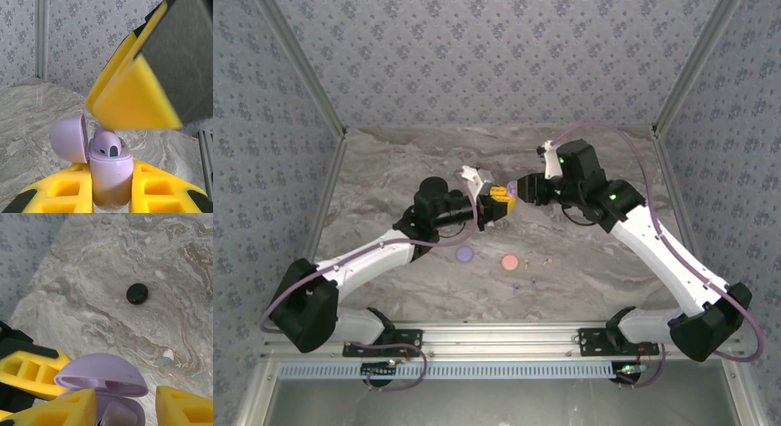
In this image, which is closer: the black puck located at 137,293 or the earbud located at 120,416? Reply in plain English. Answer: Between the black puck located at 137,293 and the earbud located at 120,416, the lens is nearest to the earbud.
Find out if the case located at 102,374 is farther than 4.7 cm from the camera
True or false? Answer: true
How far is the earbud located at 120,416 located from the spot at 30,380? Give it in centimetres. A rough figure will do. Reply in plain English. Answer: As the crow flies, the earbud located at 120,416 to the spot at 30,380 is 6 cm.
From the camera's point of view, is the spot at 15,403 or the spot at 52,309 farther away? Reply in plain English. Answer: In this photo, of the spot at 52,309 and the spot at 15,403, the more distant one is the spot at 52,309.
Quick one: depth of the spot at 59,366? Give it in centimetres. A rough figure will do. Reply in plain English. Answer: From the viewpoint of this photo, the spot at 59,366 is 12 cm away.
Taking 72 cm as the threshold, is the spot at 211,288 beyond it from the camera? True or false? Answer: false
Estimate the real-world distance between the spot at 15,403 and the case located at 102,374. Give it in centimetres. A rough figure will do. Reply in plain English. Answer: The vector from the spot at 15,403 to the case located at 102,374 has a length of 10 cm.
